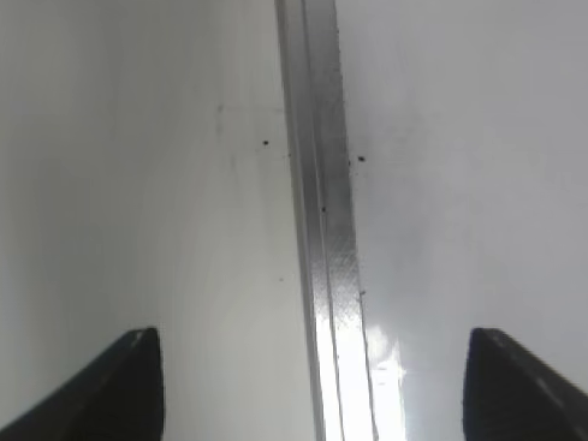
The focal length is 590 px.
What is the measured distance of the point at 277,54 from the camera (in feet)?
0.679

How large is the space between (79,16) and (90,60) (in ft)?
0.052

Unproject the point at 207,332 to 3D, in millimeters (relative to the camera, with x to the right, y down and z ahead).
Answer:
(-31, 40, 210)

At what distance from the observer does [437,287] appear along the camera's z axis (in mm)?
208

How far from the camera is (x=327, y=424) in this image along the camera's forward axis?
20.9 centimetres

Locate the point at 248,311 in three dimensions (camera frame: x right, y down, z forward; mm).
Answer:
(-16, 32, 209)

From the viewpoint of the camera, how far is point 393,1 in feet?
0.671

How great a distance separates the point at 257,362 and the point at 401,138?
0.307 ft

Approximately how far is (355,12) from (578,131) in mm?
88

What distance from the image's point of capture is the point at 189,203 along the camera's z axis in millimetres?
208

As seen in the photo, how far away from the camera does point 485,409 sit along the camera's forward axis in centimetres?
10.7

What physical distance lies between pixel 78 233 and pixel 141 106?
0.163 feet

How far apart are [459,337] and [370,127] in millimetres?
80

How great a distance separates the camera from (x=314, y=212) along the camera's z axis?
0.207 m

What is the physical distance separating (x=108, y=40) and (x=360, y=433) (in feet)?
0.536

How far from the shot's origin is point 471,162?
20.6 cm

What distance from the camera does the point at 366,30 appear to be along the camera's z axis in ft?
0.671

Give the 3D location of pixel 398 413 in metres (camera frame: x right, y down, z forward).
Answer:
(0.037, 0.068, 0.209)
